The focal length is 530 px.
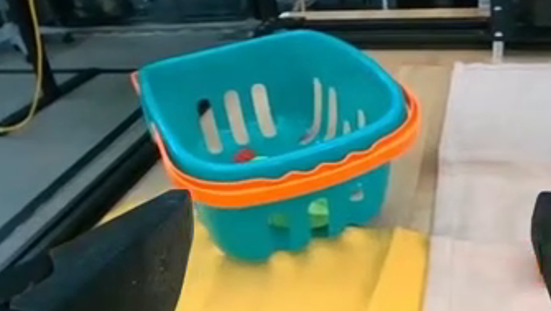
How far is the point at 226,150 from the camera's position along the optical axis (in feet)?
1.64

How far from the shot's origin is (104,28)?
3917 millimetres

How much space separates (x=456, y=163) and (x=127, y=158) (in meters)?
0.28

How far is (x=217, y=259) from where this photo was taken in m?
0.37

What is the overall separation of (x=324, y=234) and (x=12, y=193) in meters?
1.98

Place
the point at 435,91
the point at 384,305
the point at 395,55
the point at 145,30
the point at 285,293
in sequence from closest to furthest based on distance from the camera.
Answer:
the point at 384,305, the point at 285,293, the point at 435,91, the point at 395,55, the point at 145,30

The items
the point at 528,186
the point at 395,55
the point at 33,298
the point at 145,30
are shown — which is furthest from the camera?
the point at 145,30

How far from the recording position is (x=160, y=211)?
0.313 ft

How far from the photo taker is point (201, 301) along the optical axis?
339mm

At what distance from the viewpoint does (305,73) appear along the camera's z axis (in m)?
0.48

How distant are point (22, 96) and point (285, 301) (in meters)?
2.94

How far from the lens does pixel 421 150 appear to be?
0.46 metres

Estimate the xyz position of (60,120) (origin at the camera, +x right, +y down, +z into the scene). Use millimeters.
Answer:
(-1013, -167, 2593)

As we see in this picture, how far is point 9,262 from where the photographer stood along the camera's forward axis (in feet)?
1.24

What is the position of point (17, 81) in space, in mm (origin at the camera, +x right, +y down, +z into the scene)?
(-1470, -428, 3136)

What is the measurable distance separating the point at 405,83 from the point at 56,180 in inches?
71.90

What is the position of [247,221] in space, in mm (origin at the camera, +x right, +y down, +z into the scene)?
(-16, 39, 326)

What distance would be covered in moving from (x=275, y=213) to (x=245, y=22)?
335.2cm

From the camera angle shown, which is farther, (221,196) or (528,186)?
(528,186)

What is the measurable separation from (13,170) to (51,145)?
199mm

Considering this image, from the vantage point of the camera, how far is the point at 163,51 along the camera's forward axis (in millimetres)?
3276

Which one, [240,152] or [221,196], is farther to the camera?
[240,152]

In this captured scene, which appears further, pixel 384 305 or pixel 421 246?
pixel 421 246
